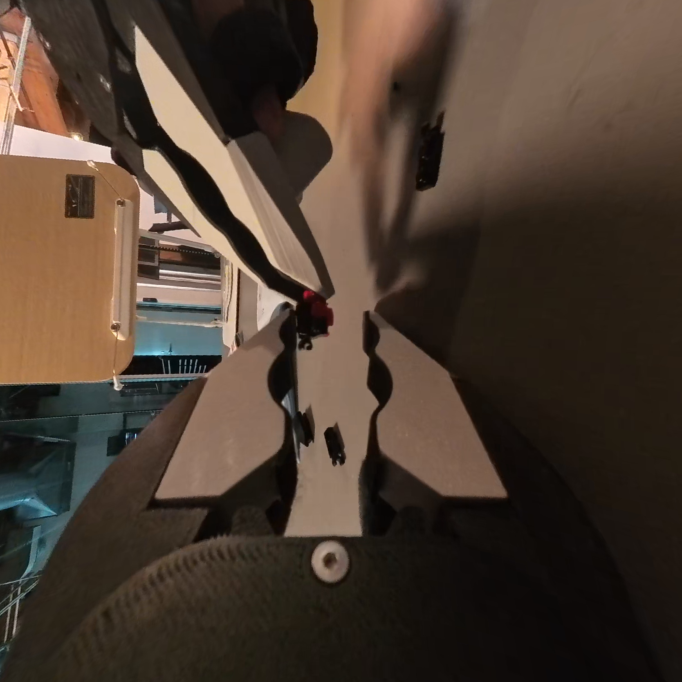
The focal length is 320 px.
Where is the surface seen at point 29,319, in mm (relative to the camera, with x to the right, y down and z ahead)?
(-452, -30, 446)

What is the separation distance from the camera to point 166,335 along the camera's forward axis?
4325 millimetres

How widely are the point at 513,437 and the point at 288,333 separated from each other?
0.080 m

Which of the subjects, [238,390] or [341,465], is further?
[341,465]

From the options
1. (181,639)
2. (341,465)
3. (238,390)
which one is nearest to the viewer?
(181,639)

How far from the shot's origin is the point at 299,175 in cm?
13.1

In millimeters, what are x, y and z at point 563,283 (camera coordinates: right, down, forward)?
(56, -14, 81)

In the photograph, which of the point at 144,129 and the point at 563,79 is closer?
the point at 563,79

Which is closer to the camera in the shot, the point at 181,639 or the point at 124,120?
the point at 181,639

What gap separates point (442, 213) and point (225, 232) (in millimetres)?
91

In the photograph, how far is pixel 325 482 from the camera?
19.8cm

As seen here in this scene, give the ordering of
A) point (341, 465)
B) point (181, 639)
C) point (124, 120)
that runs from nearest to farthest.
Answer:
1. point (181, 639)
2. point (124, 120)
3. point (341, 465)

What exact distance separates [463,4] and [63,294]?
573 millimetres

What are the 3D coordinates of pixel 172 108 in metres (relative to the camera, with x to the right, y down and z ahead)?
(-0.058, -0.079, 0.108)

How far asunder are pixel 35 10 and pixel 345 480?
0.240 metres

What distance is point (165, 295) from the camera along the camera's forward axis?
13.113ft

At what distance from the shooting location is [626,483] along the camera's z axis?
0.068 meters

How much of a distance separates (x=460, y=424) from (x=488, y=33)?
0.402 ft

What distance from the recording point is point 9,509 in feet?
13.153

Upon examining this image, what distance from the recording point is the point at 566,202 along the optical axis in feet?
0.266

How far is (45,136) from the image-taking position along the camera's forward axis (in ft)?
14.534

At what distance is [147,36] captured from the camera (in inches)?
3.74

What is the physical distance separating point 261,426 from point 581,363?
79 mm
